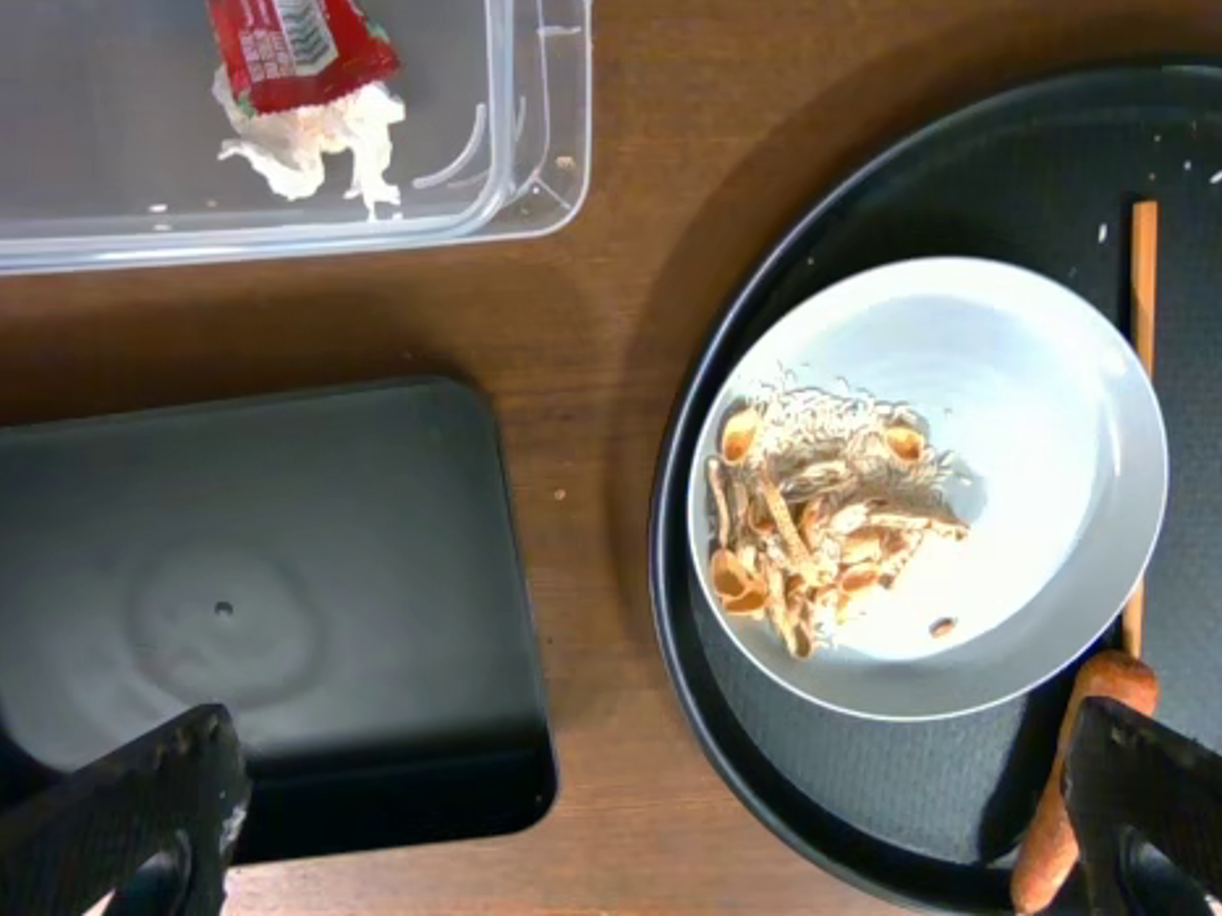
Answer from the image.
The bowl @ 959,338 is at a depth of 32.5 cm.
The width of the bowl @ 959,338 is 18.7 cm.
